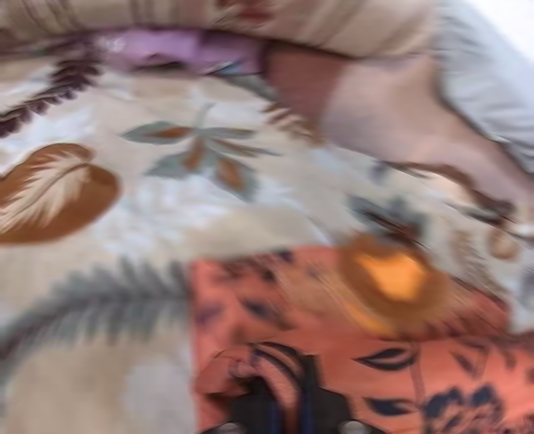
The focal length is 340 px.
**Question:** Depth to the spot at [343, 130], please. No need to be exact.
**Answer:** ~0.51 m

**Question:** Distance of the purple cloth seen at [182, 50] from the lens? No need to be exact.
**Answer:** ~0.34 m

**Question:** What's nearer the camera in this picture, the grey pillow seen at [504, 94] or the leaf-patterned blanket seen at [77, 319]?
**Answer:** the leaf-patterned blanket

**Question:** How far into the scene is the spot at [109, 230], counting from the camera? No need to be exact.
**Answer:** ~0.26 m

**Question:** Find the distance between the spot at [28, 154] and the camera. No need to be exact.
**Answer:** ~0.27 m

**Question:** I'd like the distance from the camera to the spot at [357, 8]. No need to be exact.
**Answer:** ~0.29 m

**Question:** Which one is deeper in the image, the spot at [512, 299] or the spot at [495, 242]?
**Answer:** the spot at [495, 242]

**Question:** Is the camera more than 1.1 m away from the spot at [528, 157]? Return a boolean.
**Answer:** false

